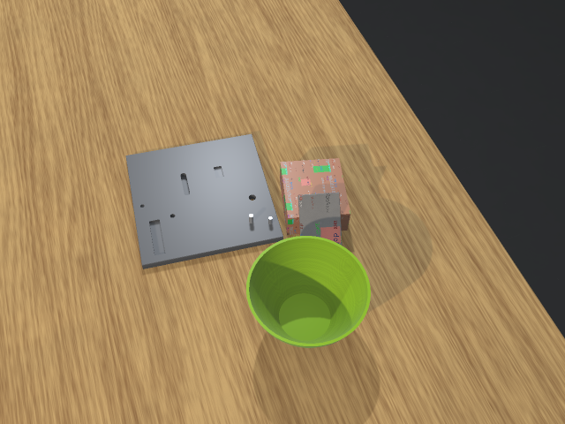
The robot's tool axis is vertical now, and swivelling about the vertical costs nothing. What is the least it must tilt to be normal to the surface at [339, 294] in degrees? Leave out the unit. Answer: 61
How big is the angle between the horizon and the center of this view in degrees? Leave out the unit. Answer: 54
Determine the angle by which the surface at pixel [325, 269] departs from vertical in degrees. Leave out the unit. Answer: 27
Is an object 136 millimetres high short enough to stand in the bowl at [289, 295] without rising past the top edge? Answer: no
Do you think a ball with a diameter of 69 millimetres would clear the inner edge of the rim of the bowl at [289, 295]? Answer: yes
